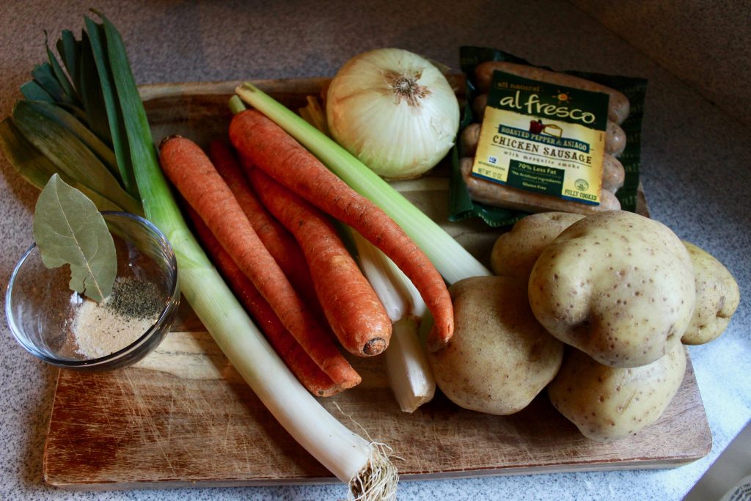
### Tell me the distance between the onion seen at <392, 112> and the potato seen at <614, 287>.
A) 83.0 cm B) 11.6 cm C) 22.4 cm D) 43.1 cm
C) 22.4 cm

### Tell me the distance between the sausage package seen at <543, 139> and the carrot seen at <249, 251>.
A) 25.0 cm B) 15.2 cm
A) 25.0 cm

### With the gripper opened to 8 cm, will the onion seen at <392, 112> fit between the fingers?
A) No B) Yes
A) No

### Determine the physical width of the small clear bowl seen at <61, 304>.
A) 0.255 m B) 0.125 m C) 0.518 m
B) 0.125 m

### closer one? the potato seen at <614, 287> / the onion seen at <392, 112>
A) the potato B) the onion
A) the potato

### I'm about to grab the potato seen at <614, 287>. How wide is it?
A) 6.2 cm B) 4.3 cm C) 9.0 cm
C) 9.0 cm

